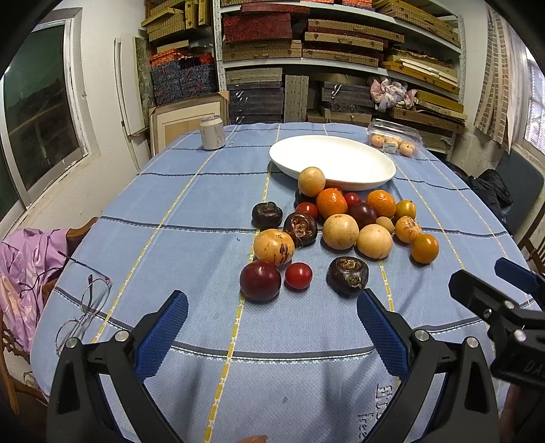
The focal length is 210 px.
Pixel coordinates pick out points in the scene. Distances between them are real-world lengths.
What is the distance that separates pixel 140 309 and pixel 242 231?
16.7cm

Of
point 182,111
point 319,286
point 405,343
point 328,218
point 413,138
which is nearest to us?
point 405,343

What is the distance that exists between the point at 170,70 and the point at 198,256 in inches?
67.32

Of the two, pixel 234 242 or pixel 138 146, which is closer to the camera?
pixel 234 242

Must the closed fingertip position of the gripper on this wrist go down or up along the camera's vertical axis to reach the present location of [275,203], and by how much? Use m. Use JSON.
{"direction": "up", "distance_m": 0.074}

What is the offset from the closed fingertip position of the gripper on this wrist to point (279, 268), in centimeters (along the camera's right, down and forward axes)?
(0.6, 0.6, 10.3)

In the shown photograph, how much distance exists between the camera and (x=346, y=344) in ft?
0.539

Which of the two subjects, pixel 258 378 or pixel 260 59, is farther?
pixel 260 59

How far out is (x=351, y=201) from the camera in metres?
0.284

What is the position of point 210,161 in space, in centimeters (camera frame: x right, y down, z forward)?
(-15.2, -16.8, 46.7)

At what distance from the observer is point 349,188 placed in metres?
0.311

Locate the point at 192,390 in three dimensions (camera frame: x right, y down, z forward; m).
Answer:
(-0.070, 0.137, 0.133)

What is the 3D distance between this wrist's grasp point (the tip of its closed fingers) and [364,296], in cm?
5.7

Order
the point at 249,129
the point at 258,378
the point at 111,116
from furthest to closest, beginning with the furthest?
the point at 111,116 → the point at 249,129 → the point at 258,378

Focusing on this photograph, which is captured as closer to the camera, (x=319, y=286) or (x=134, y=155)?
(x=319, y=286)

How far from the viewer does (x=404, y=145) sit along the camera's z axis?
495 mm

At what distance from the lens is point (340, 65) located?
1.028 metres

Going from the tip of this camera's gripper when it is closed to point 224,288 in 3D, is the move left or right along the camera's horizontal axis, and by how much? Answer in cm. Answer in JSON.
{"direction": "left", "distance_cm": 5.3}

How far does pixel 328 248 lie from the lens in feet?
0.834

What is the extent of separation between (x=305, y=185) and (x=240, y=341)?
0.677ft

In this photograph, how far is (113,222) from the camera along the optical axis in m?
0.296

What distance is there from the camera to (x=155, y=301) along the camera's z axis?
0.658 ft

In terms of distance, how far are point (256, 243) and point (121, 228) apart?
24.9cm

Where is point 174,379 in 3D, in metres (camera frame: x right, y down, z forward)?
(-0.089, 0.132, 0.139)

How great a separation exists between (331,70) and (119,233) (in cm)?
159.3

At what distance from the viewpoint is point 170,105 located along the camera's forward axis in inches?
48.19

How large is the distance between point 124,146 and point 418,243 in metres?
1.680
